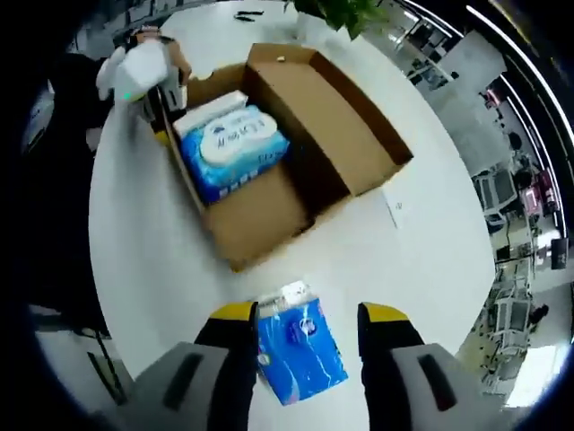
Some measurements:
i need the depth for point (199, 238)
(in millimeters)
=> 238 millimeters
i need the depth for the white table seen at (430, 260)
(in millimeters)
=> 348 millimeters
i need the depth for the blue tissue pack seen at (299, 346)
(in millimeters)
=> 173 millimeters
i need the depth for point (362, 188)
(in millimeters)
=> 233 millimeters
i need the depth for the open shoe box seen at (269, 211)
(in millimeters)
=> 275 millimeters
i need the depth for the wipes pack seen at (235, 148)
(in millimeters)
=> 215 millimeters
